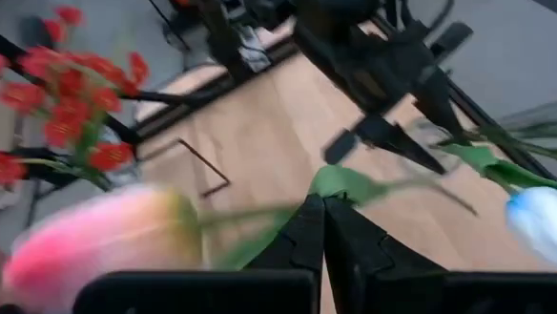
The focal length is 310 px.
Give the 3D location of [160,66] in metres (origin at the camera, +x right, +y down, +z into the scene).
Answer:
(-0.987, -0.762, 2.603)

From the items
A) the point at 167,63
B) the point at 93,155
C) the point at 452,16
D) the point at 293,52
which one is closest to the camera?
the point at 93,155

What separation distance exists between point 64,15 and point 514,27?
2.030 meters

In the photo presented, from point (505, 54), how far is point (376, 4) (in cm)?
174.3

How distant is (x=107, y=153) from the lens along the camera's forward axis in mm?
309

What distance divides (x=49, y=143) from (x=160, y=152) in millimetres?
515

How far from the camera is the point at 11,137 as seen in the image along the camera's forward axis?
283.2 cm

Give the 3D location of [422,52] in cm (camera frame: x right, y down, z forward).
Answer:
(12.0, -8.7, 24.9)

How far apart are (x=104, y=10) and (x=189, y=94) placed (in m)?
3.723

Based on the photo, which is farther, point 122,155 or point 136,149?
point 136,149

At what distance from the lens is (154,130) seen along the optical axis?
35.06 inches

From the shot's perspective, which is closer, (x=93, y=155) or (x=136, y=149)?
(x=93, y=155)

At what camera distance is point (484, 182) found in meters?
0.497

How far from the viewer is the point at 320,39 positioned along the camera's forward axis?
0.288 m

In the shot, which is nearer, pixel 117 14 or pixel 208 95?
pixel 208 95

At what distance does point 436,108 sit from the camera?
29.3 cm

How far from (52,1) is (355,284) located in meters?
5.920

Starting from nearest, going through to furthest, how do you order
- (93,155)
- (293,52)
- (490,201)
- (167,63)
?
(93,155) < (490,201) < (293,52) < (167,63)

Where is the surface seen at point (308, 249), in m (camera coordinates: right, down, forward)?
(0.007, 0.020, 0.066)

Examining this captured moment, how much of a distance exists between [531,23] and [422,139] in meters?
1.861

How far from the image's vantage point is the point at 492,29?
5.374ft

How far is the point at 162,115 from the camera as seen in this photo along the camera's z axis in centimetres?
89.7

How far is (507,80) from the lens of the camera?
1455 millimetres
